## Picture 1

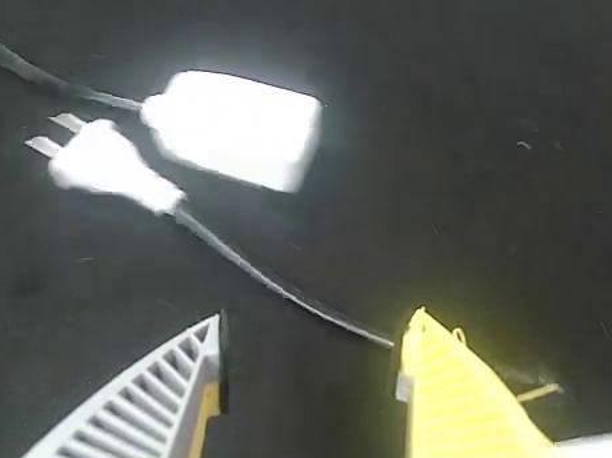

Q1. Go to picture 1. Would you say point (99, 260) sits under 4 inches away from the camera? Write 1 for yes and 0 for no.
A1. 0

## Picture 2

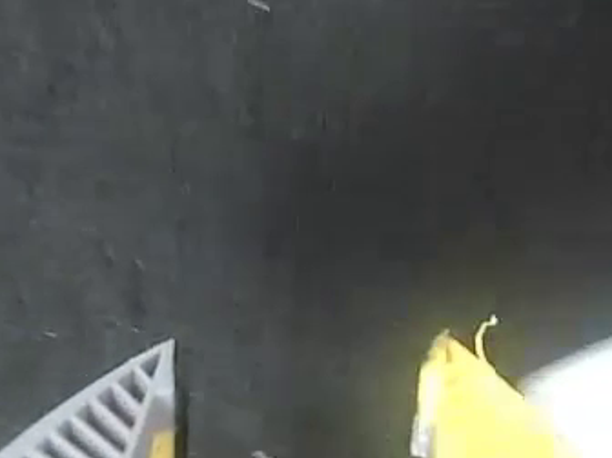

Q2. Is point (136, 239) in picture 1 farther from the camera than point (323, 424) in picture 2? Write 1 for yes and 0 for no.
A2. 1

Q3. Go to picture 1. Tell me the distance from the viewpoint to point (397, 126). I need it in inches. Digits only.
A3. 9.3

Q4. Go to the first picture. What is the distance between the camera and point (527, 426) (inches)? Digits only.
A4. 3.6

